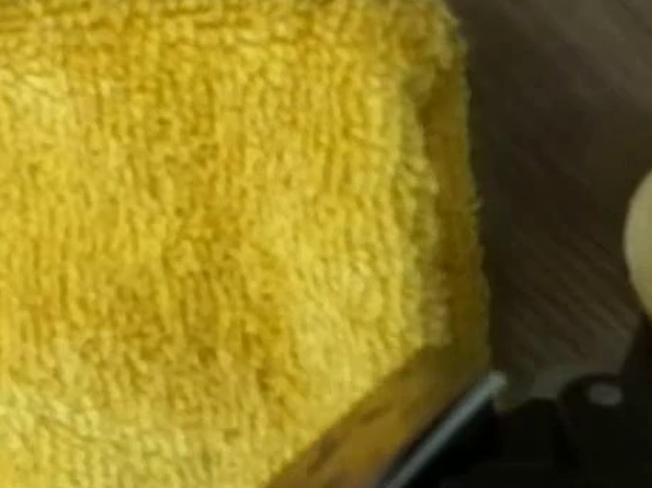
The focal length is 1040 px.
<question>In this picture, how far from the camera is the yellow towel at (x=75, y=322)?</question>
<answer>15.8 centimetres</answer>
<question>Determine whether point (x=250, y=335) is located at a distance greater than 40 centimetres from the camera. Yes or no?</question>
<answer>no</answer>
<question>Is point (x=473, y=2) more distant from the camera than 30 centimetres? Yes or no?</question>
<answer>no</answer>
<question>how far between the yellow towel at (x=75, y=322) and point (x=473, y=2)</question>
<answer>7.2 centimetres</answer>
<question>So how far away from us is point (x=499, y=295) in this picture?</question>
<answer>16.0 centimetres</answer>
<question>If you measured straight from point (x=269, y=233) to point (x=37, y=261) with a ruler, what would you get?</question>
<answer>3.4 centimetres</answer>
